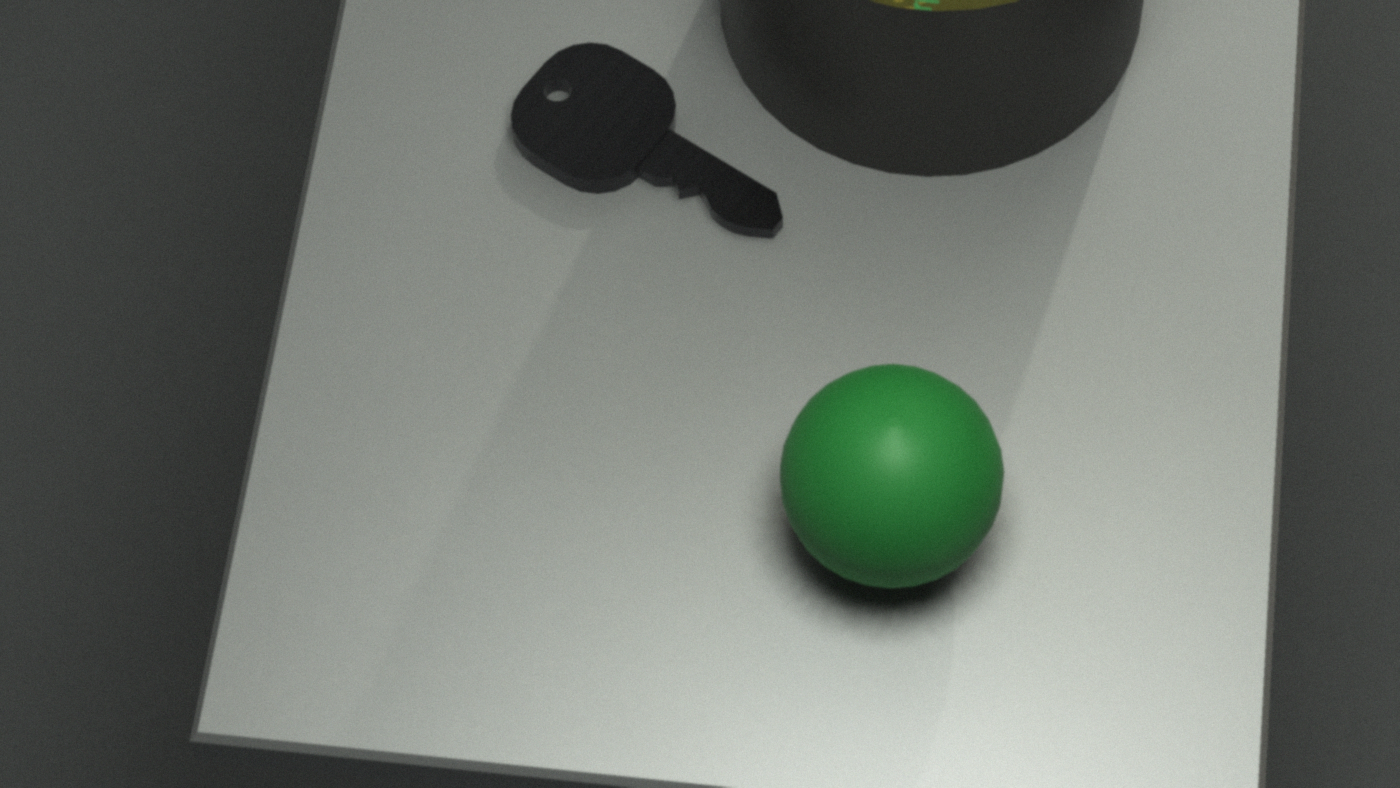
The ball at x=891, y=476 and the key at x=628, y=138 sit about 7.8 cm from each other.
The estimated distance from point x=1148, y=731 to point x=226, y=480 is 22.9 cm.
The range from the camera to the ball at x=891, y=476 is 45.7 cm.
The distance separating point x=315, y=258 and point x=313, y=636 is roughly 5.7 cm.
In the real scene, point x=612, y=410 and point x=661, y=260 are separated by 2.4 cm, point to point.
